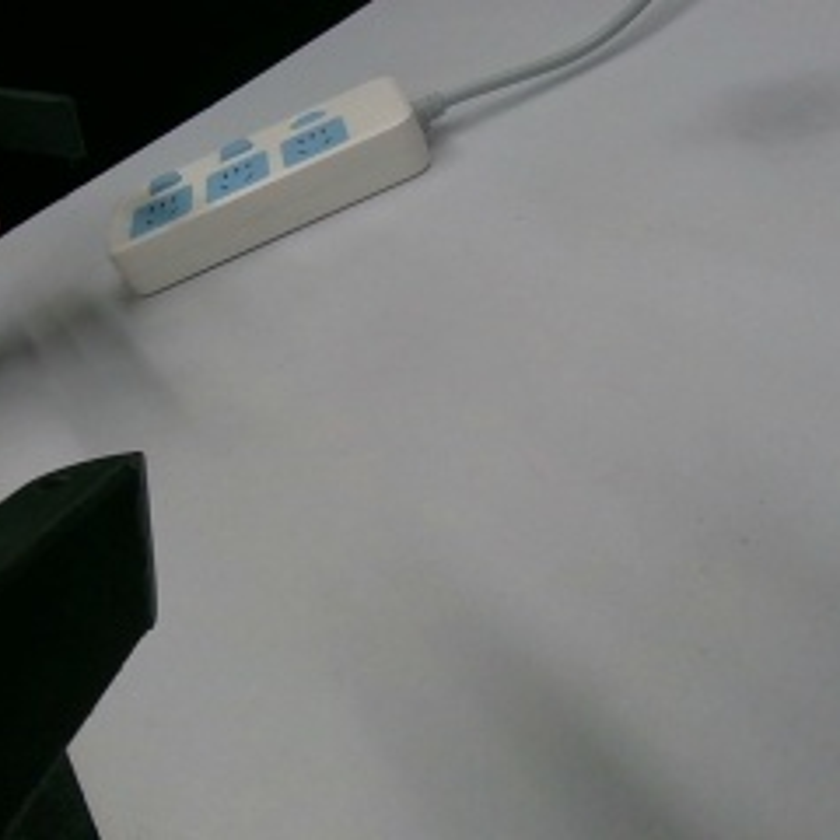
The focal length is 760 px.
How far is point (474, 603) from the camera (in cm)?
20.0
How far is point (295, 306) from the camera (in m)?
0.329
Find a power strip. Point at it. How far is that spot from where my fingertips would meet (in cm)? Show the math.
Where the fingertips would meet: pixel (496, 463), depth ~ 11.2 cm
Power strip: pixel (292, 173), depth ~ 35.5 cm
Forward = object depth - fingertip depth = 35.5 - 11.2 = 24.3 cm
Right of the fingertips ~ -7.6 cm
Down from the fingertips ~ -12.1 cm
Straight-line distance = sqrt(forward**2 + right**2 + down**2) = sqrt(24.3**2 + (-7.6)**2 + (-12.1)**2) = 28.2 cm
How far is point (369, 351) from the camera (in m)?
0.289
